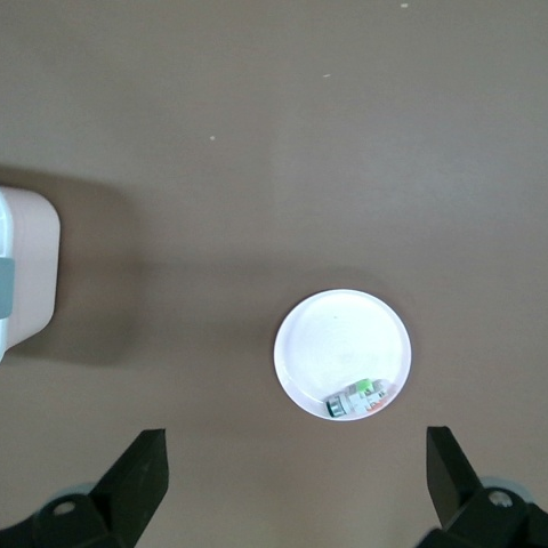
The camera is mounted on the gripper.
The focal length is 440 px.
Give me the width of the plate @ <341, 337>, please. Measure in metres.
About 0.185 metres.
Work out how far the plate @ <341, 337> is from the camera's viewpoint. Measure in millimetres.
About 610 millimetres.
